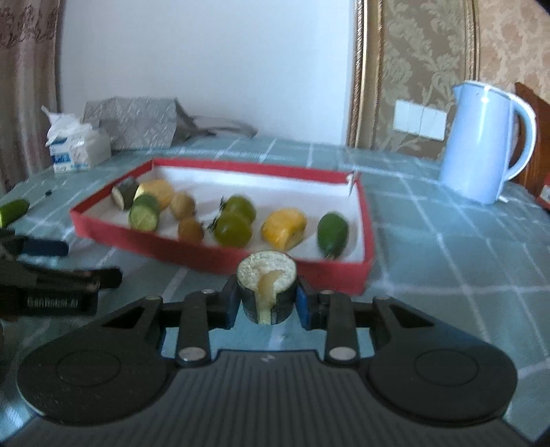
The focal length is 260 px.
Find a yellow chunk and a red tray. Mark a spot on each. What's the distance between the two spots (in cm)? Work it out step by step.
Yellow chunk: at (283, 228), depth ≈ 23.8 cm
Red tray: at (96, 221), depth ≈ 22.2 cm
Offset across the image ≈ 19.1 cm
Depth offset = 23.8 - 22.2 = 1.6 cm
Total distance = sqrt(offset across the image^2 + depth offset^2) = sqrt(19.1^2 + 1.6^2) = 19.2 cm
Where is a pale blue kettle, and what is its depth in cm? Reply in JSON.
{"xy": [478, 152], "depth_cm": 35.7}
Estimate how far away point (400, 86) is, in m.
0.578
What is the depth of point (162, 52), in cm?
71.0
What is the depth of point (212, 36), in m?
0.672
